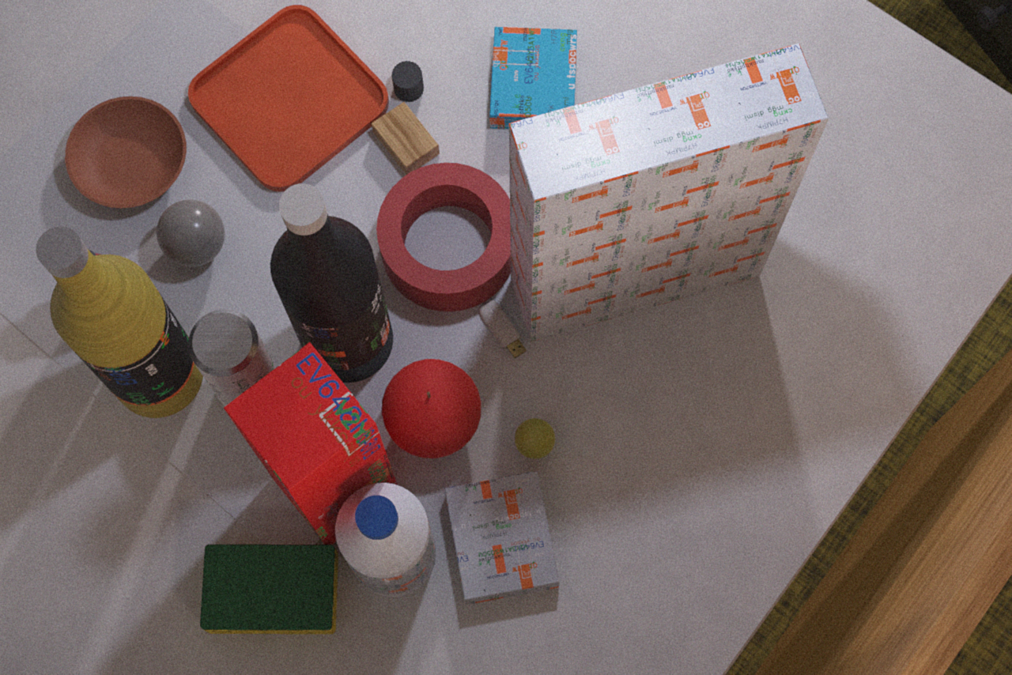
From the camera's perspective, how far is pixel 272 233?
136.4cm

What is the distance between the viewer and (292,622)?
1.235m

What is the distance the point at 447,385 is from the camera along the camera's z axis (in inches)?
49.19

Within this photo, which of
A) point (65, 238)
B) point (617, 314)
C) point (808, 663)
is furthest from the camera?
point (808, 663)

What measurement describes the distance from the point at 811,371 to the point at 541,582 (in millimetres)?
290

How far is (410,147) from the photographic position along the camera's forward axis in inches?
53.78

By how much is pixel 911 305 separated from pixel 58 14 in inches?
31.26

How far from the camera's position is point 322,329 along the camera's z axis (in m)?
1.183

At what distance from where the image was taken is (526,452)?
1.282 m

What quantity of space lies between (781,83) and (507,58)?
380mm

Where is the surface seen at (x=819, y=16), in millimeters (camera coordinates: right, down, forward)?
(280, -287, 1423)

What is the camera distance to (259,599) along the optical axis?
4.071 feet

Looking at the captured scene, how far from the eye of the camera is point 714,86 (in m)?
1.058

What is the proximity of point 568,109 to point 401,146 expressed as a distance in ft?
1.113

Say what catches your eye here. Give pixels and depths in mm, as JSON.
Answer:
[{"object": "can", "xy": [228, 353], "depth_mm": 1193}, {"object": "ball", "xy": [190, 233], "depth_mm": 1307}]

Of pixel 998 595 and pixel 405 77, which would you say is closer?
pixel 405 77

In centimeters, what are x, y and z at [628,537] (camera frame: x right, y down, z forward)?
(9.9, 16.1, 128.5)

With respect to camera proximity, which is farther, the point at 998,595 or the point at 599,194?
the point at 998,595
